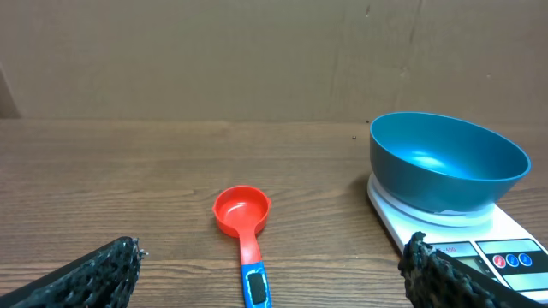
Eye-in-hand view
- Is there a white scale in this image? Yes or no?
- yes
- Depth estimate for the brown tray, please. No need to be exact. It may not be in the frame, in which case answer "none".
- none
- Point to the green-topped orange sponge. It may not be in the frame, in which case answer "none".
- none
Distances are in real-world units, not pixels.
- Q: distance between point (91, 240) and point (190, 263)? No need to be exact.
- 12 centimetres
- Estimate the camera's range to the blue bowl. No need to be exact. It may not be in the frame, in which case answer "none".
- 38 centimetres
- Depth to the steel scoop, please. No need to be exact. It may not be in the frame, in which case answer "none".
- none
